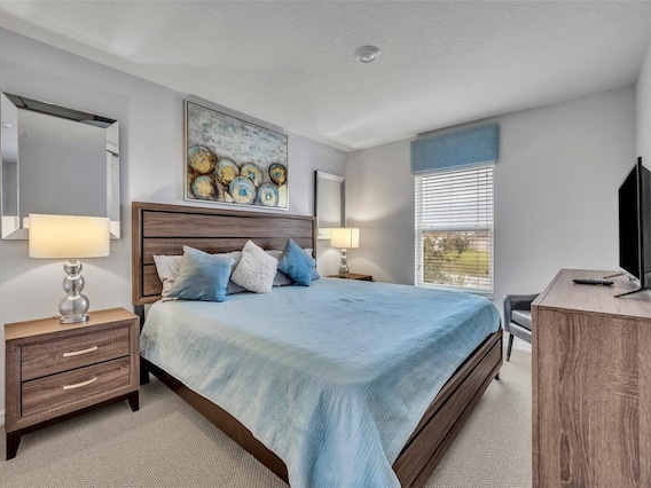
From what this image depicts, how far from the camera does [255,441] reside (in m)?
1.52

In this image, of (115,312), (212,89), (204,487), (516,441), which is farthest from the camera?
(212,89)

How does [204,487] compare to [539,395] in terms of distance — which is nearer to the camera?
[539,395]

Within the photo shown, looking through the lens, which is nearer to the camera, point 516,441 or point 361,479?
point 361,479

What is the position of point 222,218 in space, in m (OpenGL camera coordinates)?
(-1.05, 0.26, -3.21)

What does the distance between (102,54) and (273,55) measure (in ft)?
4.19

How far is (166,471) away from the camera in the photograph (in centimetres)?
165

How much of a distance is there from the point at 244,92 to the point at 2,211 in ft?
6.63

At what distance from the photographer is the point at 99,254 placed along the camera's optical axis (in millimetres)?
2058

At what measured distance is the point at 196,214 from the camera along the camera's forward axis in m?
3.00

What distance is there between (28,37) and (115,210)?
125 cm

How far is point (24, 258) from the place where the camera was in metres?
2.16

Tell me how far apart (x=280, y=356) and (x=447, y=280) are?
3094 millimetres

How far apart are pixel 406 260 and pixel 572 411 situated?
10.9ft

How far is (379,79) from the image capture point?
8.87 feet

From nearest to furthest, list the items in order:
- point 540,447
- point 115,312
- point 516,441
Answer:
point 540,447
point 516,441
point 115,312

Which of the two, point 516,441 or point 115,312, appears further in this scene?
point 115,312

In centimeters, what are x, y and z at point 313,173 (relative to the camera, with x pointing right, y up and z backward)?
(-17, 98, -436)

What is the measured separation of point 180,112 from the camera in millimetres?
2958

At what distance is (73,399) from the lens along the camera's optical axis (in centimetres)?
197

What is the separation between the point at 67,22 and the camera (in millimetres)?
2011

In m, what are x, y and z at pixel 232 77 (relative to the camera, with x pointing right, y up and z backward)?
(-0.80, 1.43, -2.69)

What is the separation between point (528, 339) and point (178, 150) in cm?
352
